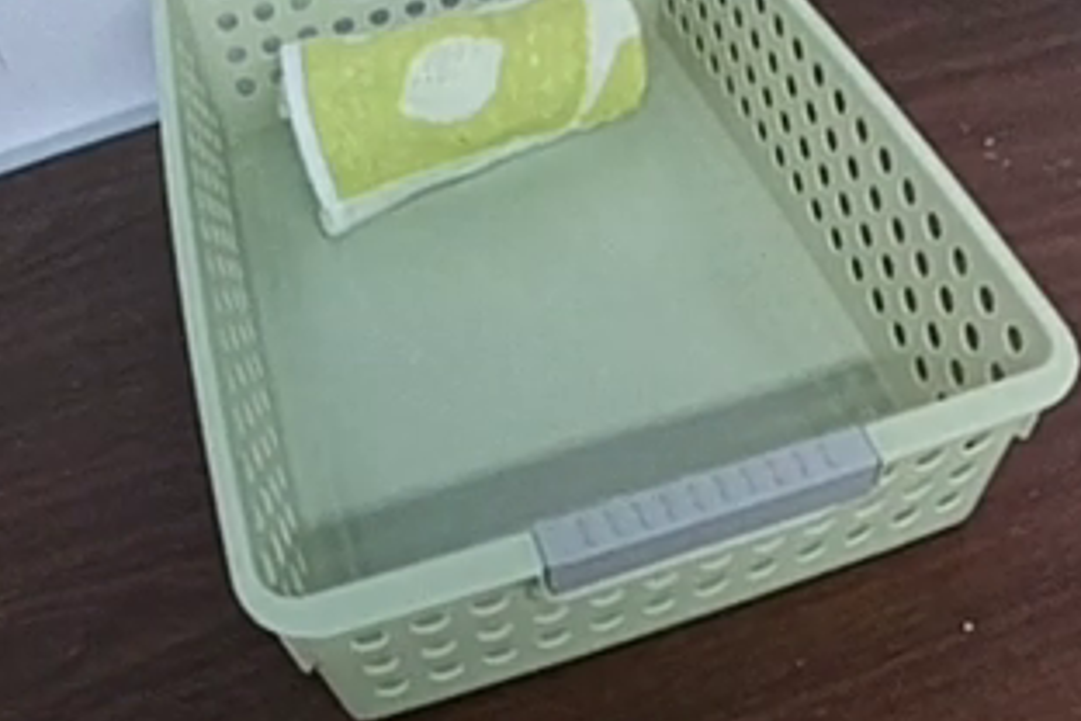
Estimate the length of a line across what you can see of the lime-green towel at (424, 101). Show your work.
True span: about 12.8 cm
Edges: (300, 143), (639, 30)
Span in pixels = sqrt((639 - 300)^2 + (143 - 30)^2) = 357 px
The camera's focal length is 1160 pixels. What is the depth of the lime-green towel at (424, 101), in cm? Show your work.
Depth = focal length * true span / span in pixels = 1160 * 12.8 / 357 = 41.6 cm
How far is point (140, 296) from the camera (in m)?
0.40
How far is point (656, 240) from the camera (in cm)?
40.9
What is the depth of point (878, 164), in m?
0.34
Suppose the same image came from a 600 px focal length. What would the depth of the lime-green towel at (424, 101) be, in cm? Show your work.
Depth = focal length * true span / span in pixels = 600 * 12.8 / 357 = 21.5 cm
